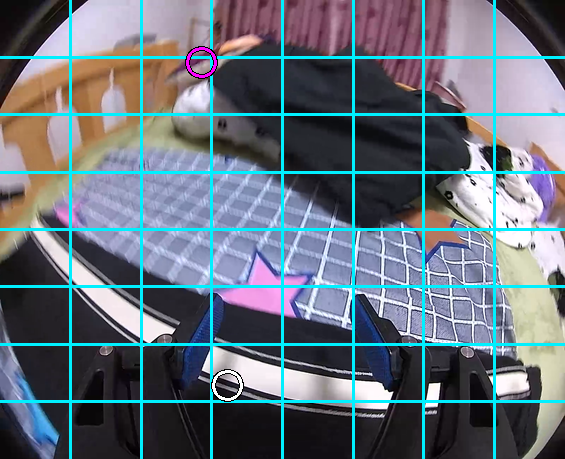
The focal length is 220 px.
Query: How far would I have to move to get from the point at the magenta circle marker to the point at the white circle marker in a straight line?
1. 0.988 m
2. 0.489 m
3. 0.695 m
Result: 3.
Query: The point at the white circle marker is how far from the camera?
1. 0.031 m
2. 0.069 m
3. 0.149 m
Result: 3.
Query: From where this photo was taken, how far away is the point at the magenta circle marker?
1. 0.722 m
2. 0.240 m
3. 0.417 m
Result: 3.
